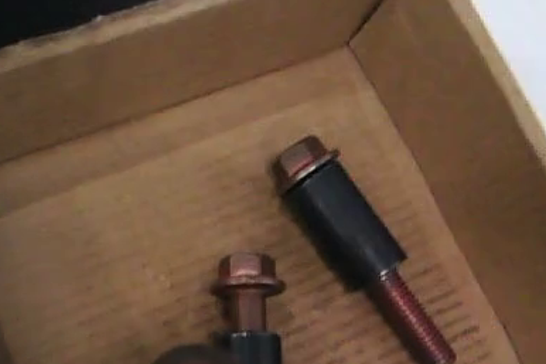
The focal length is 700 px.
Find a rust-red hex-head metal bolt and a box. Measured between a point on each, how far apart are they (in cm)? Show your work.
Rust-red hex-head metal bolt: pixel (331, 210), depth ≈ 19.3 cm
Box: pixel (67, 182), depth ≈ 19.8 cm
Difference in the image plane ≈ 7.5 cm
Depth difference = 19.8 − 19.3 = 0.5 cm
Total distance = √(difference in the image plane² + depth difference²) = √(7.5² + 0.5²) = 7.5 cm
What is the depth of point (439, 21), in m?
0.191
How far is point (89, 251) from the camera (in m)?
0.195
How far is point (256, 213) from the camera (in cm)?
20.7
